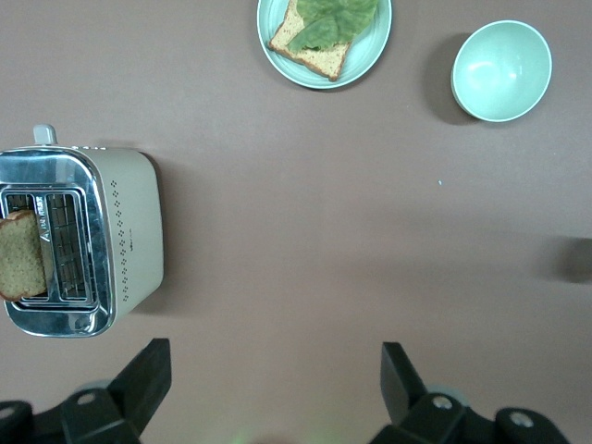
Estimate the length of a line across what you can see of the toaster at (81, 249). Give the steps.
True span ≈ 25.3 cm
Edges: (77, 146), (86, 335)
Span in pixels = √((86 - 77)² + (335 - 146)²) = 189 px
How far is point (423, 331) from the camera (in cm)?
63.2
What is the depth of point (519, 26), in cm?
49.1
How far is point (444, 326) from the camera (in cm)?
62.8
